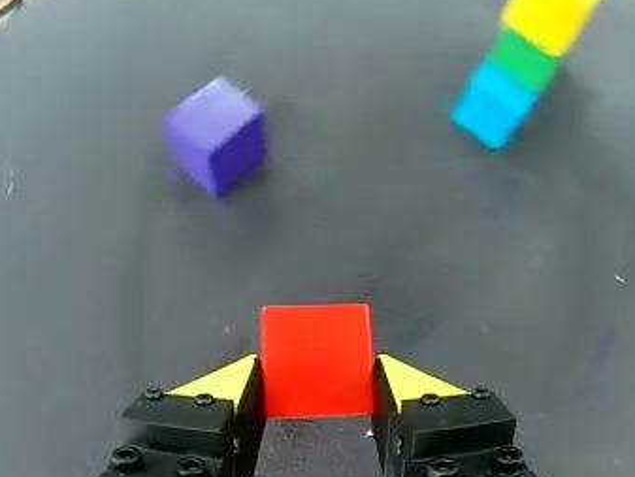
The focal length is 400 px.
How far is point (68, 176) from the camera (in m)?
0.163
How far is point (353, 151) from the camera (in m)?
0.181
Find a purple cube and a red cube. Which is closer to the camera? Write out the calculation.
Purple cube: pixel (213, 131), depth: about 14.3 cm
Red cube: pixel (317, 347), depth: about 10.0 cm
Depths: 10.0 < 14.3
Closer to the camera: red cube
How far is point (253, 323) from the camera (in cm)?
14.2
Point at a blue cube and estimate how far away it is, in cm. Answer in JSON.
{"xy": [494, 106], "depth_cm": 17.7}
